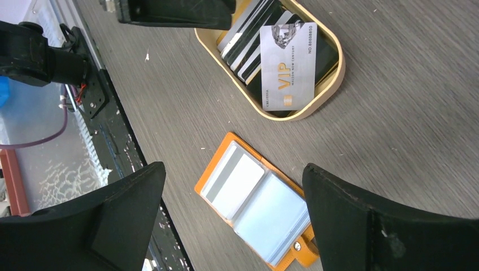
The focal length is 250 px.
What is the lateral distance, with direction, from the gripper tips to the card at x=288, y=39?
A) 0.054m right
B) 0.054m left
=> A)
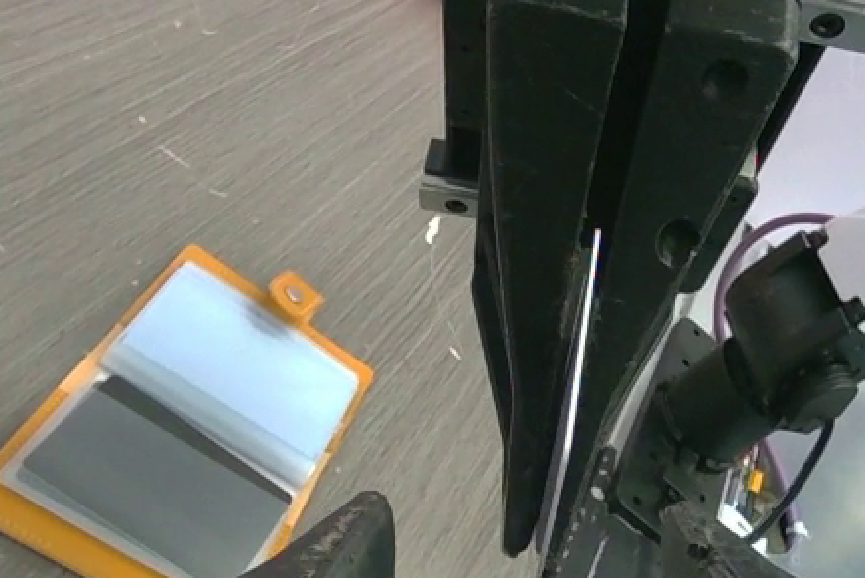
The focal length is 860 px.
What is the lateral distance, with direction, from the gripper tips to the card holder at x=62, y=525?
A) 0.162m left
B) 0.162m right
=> A)
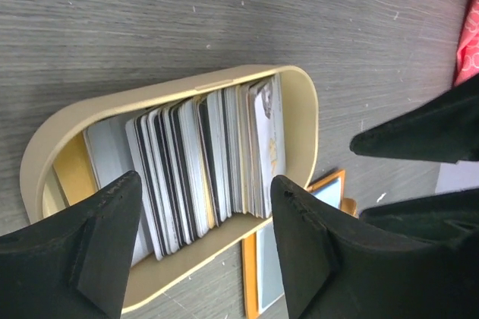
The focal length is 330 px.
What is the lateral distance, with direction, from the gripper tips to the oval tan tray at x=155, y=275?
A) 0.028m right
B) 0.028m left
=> B)
